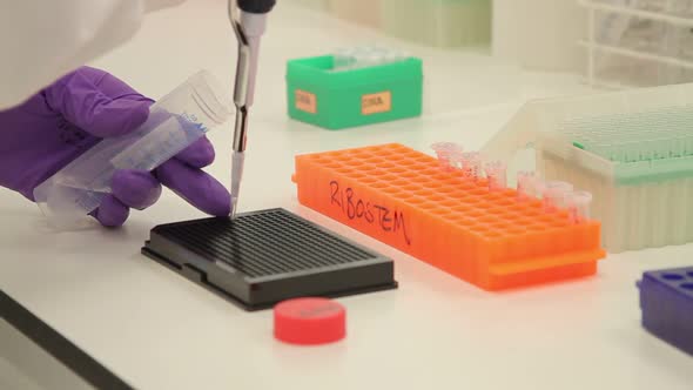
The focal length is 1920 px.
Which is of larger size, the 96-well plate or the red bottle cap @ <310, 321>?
The 96-well plate
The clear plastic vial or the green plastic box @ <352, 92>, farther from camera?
The green plastic box
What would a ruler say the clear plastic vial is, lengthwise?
12.0 cm
